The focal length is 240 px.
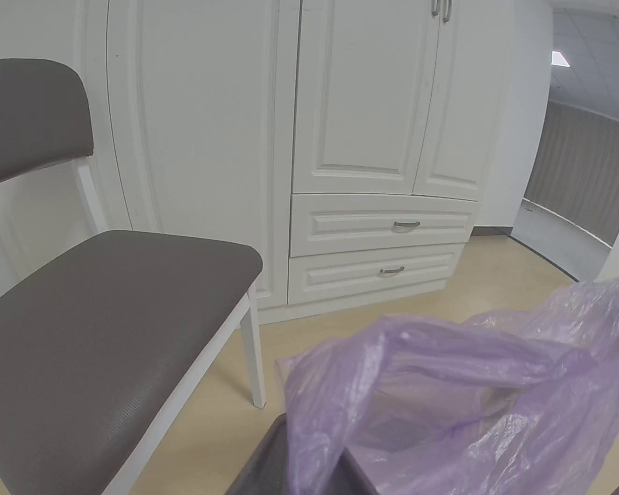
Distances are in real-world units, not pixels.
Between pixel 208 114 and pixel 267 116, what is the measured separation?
0.129 m

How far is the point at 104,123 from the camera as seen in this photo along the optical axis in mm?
388

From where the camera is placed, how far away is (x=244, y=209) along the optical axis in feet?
1.949

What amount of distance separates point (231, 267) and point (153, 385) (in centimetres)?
17.4

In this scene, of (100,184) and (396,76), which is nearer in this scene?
(100,184)

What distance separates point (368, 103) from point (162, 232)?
602 millimetres

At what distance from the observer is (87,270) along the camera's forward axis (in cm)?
26.6

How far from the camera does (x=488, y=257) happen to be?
5.014 feet

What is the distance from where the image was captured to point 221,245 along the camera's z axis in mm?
352

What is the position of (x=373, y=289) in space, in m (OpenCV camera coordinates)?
(0.242, 0.154, 0.895)

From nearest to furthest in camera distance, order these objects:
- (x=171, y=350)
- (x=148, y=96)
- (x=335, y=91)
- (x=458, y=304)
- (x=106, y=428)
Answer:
(x=106, y=428), (x=171, y=350), (x=148, y=96), (x=335, y=91), (x=458, y=304)

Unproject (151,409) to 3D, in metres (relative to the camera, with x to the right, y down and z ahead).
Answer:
(-0.119, 0.116, 0.133)

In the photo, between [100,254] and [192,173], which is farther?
[192,173]

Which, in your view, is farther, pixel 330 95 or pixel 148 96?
pixel 330 95

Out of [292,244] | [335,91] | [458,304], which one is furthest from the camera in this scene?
[458,304]

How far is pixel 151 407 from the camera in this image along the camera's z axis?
0.133 meters

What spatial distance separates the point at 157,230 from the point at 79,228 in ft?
0.647

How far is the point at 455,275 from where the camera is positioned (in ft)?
4.027

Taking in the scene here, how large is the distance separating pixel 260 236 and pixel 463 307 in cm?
93.7

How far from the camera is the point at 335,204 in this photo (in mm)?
674

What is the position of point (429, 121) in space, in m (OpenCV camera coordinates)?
(0.354, -0.385, 0.659)

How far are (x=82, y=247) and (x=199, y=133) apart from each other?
326 millimetres

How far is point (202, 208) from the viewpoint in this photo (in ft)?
1.814
